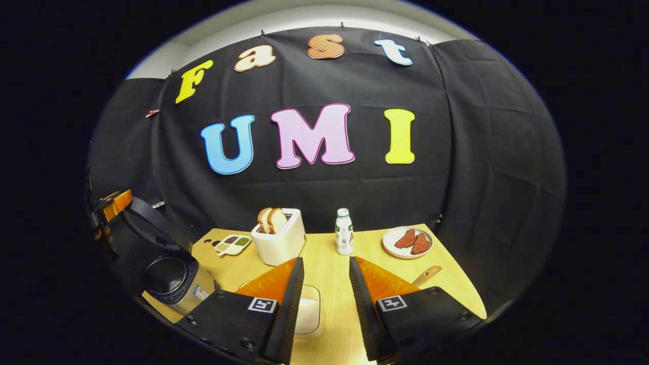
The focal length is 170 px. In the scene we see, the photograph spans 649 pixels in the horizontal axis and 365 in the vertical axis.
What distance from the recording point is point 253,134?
681 mm

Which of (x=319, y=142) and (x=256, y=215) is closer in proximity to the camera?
(x=319, y=142)

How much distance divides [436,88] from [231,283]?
1.45 meters

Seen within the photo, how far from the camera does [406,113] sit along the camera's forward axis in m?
0.68

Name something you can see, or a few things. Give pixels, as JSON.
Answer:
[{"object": "open cooker", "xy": [167, 276]}, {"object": "rice", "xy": [308, 314]}]

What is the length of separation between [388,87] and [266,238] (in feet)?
3.02

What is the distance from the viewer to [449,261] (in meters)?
0.39

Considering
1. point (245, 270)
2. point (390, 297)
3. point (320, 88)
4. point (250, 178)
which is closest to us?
point (390, 297)

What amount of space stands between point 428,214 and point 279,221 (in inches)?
33.42

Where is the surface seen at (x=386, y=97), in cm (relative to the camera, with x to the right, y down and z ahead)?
(30.6, -50.6, 66.0)

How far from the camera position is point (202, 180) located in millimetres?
697

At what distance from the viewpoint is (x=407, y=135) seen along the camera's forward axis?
716 mm

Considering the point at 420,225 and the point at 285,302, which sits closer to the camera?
the point at 285,302

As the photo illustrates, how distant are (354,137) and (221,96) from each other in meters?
0.74

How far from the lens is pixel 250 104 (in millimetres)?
632

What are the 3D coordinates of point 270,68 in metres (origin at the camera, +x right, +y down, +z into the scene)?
(-0.279, -0.687, 0.582)

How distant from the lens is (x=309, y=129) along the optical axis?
0.69 meters

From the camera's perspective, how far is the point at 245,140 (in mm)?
682
